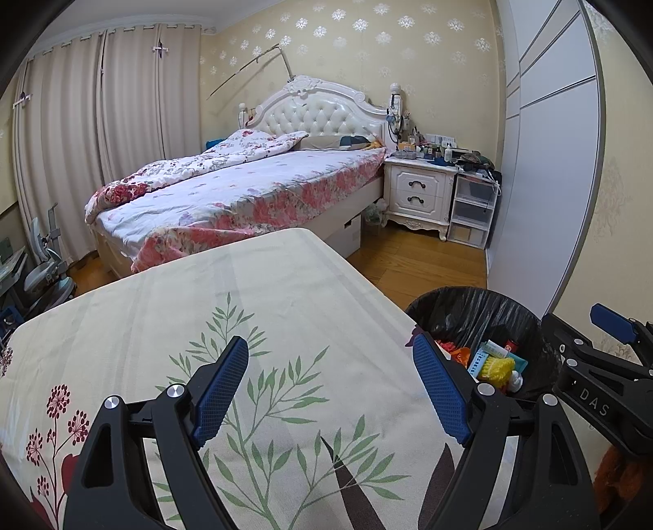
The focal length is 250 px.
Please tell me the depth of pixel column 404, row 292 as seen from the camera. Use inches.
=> About 50.8 inches.
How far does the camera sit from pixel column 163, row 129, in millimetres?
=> Maybe 2085 millimetres.
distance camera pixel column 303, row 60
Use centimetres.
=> Roughly 186.3 centimetres.
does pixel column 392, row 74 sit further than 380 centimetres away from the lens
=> no
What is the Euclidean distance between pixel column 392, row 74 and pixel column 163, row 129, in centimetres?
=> About 253.6 centimetres apart.
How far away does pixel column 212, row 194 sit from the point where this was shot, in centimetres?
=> 77.7 centimetres or so.
